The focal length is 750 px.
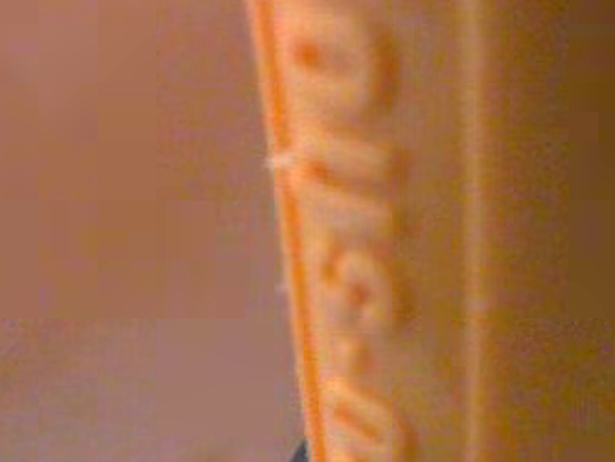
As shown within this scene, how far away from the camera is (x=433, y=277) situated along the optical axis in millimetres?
53

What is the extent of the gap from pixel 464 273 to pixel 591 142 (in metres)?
0.01

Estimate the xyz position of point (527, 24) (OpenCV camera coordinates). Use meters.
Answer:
(0.013, -0.012, 0.044)

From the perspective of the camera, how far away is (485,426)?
5.5 centimetres

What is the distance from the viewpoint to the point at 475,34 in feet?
0.15

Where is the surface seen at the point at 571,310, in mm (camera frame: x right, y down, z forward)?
(18, 5, 49)

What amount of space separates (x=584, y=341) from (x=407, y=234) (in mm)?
14

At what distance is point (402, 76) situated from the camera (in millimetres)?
49

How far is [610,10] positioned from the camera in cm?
4.2

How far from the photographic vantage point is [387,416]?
0.06m

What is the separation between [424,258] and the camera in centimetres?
5.3

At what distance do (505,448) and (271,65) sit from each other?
3.3 cm

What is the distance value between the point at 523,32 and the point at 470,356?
23 millimetres

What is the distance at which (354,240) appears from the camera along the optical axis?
0.06 metres

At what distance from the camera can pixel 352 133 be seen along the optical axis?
0.05 meters

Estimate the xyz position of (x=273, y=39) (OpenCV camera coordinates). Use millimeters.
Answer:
(-2, -13, 55)
